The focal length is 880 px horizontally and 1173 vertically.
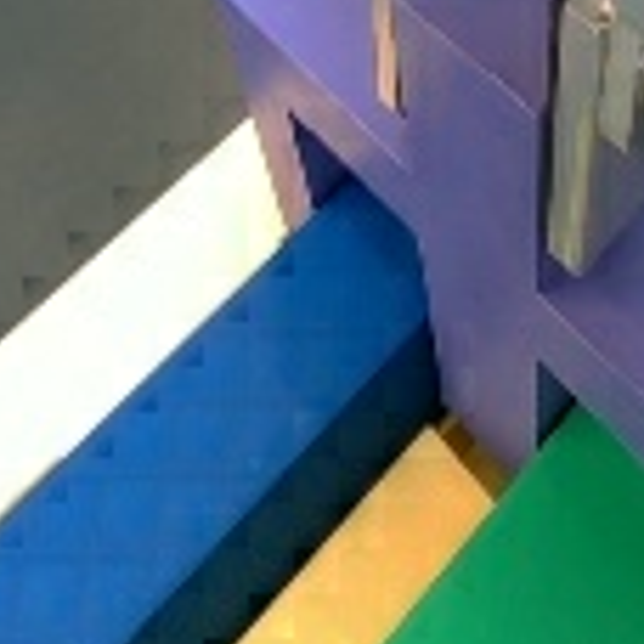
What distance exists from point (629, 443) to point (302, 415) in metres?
0.07

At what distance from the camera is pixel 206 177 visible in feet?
0.87

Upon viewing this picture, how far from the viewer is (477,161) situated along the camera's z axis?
0.467 ft

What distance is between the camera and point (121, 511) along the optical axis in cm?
19.0

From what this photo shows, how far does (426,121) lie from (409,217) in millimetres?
27

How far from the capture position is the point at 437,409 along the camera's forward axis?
8.66 inches

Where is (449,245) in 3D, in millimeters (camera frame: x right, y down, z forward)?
(25, -11, 168)

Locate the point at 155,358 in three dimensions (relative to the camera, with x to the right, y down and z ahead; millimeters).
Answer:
(-43, 7, 241)

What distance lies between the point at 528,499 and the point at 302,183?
0.08m

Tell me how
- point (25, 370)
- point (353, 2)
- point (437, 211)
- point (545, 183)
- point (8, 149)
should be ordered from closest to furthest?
point (545, 183), point (437, 211), point (353, 2), point (25, 370), point (8, 149)

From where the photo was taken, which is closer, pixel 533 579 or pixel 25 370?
pixel 533 579

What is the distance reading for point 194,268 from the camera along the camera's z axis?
0.826 feet

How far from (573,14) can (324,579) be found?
123 mm

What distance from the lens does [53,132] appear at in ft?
1.20

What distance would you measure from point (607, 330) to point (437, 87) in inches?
1.63

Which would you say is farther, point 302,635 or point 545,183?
point 302,635

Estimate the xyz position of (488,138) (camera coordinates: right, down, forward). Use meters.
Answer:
(0.026, -0.022, 0.136)

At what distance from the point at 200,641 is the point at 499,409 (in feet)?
0.24

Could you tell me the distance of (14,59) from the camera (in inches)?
15.39

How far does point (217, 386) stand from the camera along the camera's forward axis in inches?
7.81

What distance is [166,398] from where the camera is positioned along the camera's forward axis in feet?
0.66

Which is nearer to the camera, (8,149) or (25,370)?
(25,370)

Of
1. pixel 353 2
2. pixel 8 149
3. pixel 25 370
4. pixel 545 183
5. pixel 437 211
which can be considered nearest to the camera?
pixel 545 183
